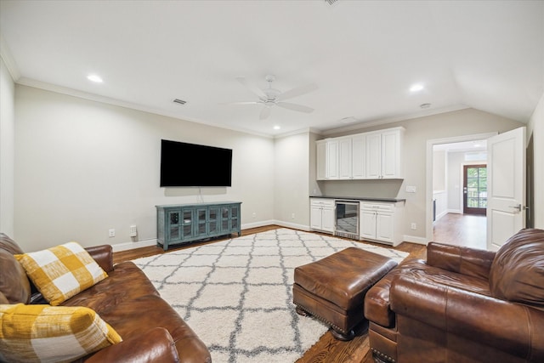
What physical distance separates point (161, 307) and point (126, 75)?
296 centimetres

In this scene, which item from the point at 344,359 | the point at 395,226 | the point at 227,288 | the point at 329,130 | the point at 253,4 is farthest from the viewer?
the point at 329,130

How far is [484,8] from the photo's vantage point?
1.64 meters

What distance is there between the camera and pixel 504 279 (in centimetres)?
118

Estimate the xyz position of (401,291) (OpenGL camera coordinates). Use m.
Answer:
(0.71, -0.60, -1.24)

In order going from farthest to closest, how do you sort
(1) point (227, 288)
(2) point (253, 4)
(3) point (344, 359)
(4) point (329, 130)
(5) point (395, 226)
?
(4) point (329, 130) → (5) point (395, 226) → (1) point (227, 288) → (2) point (253, 4) → (3) point (344, 359)

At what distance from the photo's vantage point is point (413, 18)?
190cm

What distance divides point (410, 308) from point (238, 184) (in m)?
4.75

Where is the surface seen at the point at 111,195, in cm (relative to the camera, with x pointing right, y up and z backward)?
(-269, -24, -384)

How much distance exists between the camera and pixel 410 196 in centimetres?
462

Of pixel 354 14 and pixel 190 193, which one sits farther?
pixel 190 193

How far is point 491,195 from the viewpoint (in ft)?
11.1

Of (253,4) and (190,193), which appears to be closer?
(253,4)

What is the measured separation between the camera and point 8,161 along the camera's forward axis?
279cm

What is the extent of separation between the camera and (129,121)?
4.03 m

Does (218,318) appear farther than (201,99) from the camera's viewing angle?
No

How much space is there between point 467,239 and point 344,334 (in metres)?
5.01

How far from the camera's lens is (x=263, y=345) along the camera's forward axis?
1.61 metres

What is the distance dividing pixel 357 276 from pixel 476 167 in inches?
417

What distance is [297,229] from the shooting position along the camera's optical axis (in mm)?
5707

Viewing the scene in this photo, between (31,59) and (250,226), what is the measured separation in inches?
184

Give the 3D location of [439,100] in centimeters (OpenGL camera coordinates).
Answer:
(277, 134, -379)

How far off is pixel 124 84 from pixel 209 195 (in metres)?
2.62
